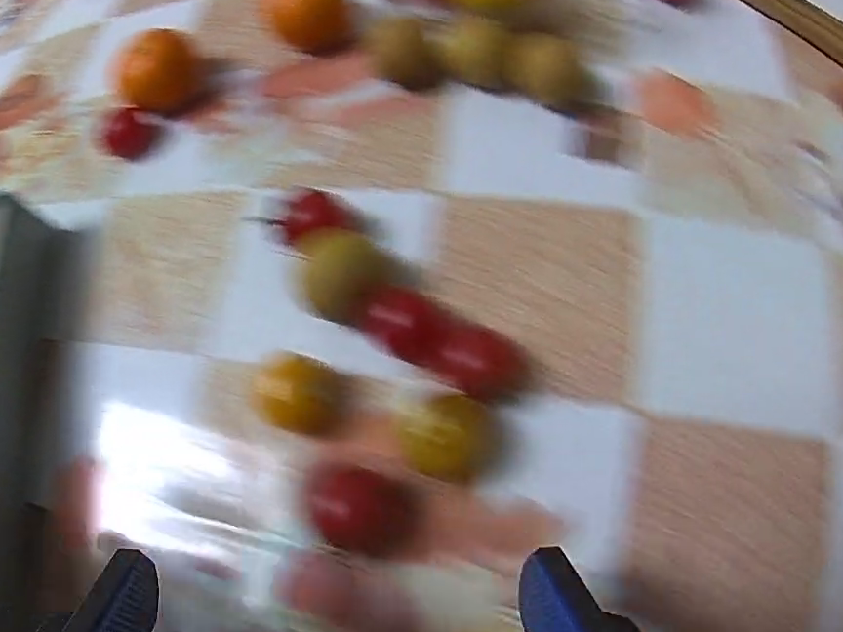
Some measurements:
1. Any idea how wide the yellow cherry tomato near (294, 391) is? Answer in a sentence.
The true width of the yellow cherry tomato near (294, 391) is 24 mm.
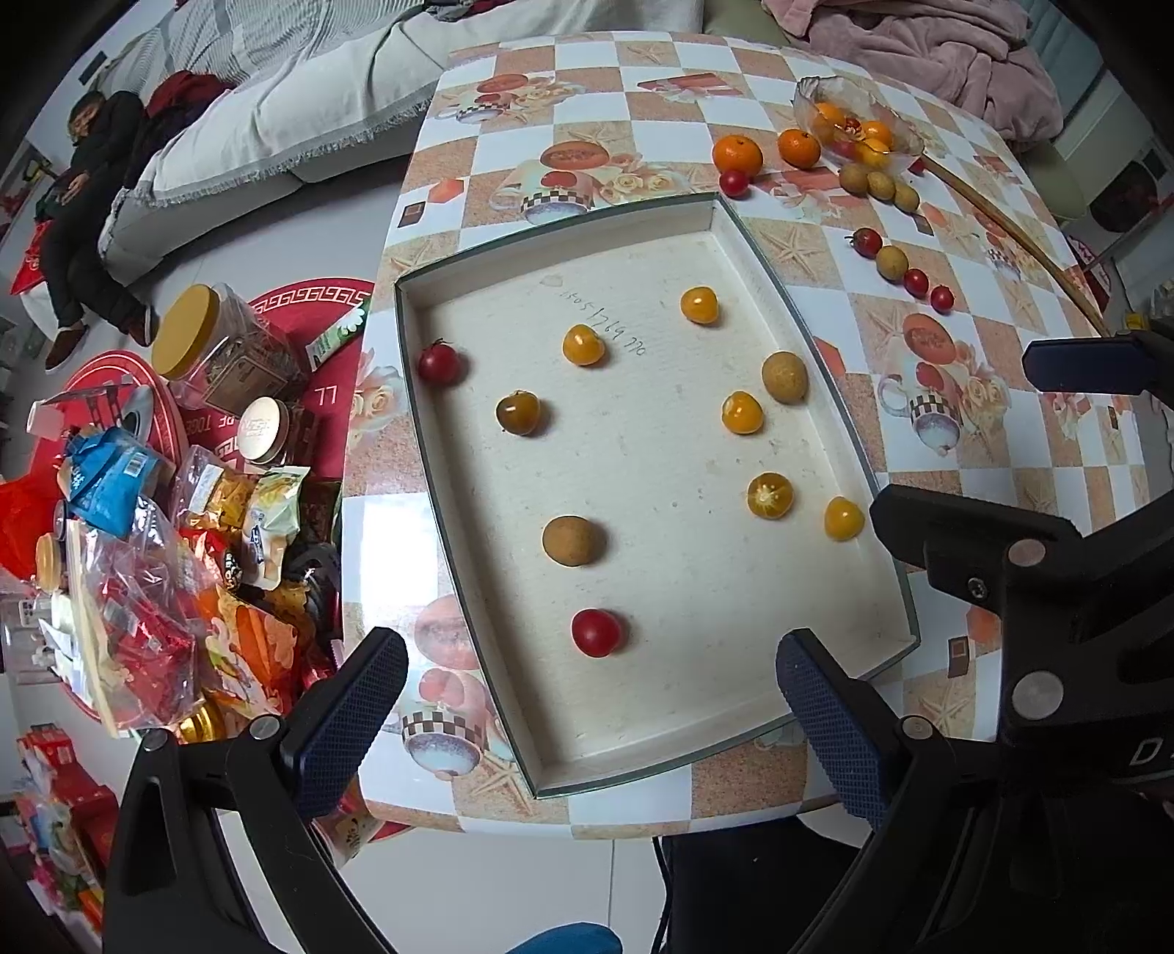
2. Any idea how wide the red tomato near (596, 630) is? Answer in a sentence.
The true width of the red tomato near (596, 630) is 23 mm.
